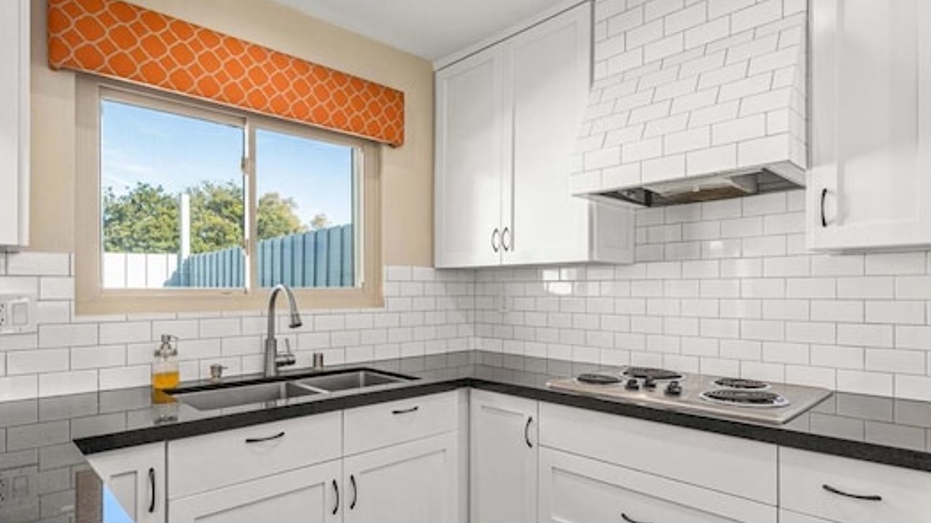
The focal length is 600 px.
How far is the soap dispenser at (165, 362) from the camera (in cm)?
210.2
